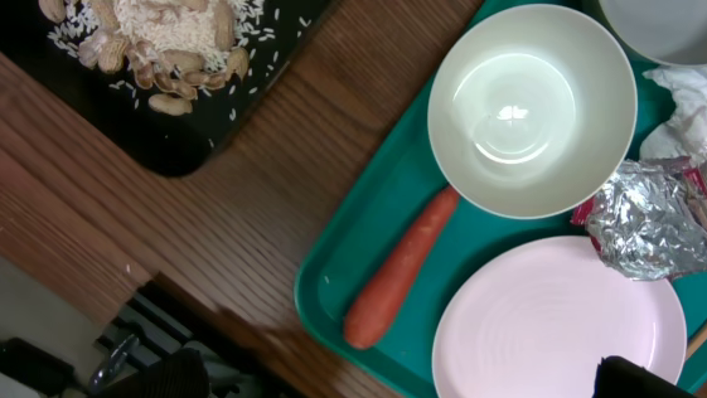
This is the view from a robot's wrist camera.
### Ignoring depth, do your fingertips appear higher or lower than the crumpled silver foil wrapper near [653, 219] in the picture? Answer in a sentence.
In the picture, the fingertips appear lower than the crumpled silver foil wrapper near [653, 219].

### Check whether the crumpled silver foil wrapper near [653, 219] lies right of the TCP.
yes

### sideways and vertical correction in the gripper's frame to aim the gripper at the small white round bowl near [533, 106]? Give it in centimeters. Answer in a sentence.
The alignment correction needed for the small white round bowl near [533, 106] in the gripper's own frame is 8.8 centimeters right and 2.5 centimeters up.

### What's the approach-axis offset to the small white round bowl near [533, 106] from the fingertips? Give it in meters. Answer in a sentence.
The axial distance from the jaws to the small white round bowl near [533, 106] is 0.210 meters.

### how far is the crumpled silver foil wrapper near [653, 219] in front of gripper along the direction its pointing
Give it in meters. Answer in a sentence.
The along-axis distance from the fingertips to the crumpled silver foil wrapper near [653, 219] works out to 0.157 meters.

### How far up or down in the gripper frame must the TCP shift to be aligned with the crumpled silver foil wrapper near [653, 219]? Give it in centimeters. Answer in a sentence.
The up/down move of the end effector in its own frame that lines it up with the crumpled silver foil wrapper near [653, 219] is 3.4 centimeters down.

